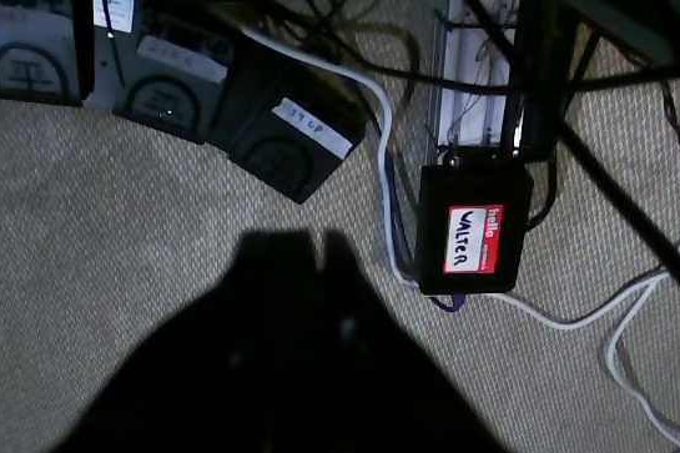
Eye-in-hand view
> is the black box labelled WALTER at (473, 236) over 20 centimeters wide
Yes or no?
no
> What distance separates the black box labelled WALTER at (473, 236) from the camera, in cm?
approximately 67.3 centimeters
